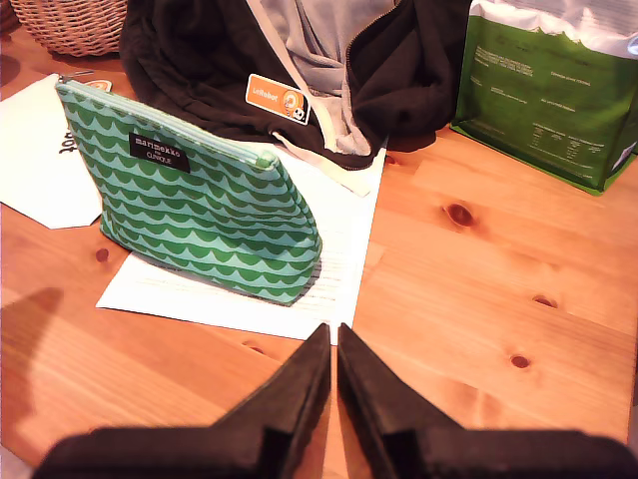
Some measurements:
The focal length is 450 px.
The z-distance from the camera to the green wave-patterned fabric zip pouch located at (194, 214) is 35.2 centimetres.
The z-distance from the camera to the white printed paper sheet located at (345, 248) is 40.8 centimetres.
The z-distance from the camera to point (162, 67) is 57.8 centimetres.
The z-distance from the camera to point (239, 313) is 36.4 centimetres.
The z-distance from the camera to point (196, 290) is 38.1 centimetres.
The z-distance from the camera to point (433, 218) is 43.1 centimetres.
